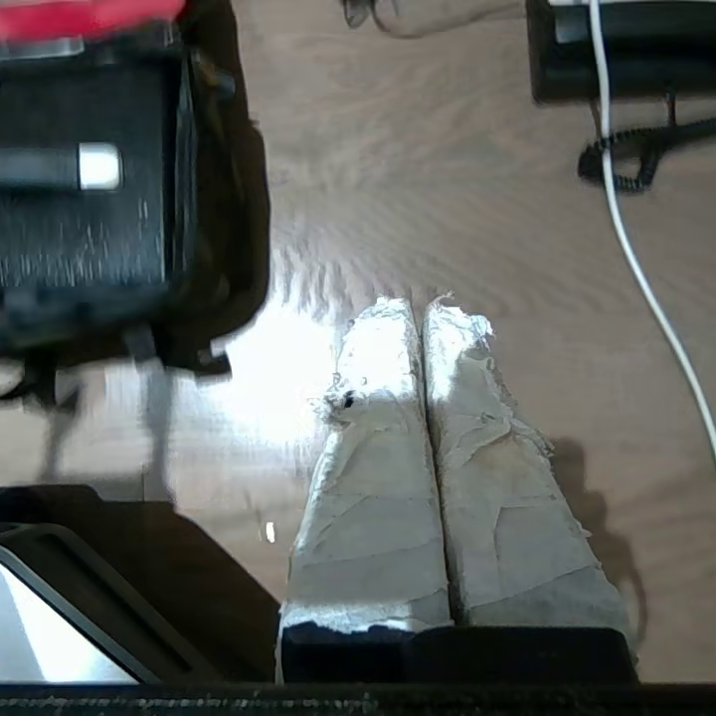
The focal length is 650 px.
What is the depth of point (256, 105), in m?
0.63
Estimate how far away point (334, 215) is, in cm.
62.4
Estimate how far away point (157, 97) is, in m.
0.49
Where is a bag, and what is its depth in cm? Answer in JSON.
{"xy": [16, 227], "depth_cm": 47.9}
